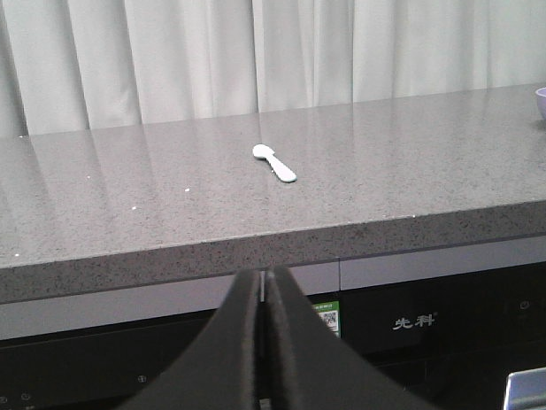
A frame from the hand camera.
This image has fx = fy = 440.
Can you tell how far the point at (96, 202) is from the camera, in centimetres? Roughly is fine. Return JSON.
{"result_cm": 56}
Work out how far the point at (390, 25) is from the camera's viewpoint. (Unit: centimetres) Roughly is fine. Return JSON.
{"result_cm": 100}
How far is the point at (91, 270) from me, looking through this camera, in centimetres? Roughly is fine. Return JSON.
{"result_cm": 43}
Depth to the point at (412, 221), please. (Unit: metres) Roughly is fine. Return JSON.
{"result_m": 0.46}
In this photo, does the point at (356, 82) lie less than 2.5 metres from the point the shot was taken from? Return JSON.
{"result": true}
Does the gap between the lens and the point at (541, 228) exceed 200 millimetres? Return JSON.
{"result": true}
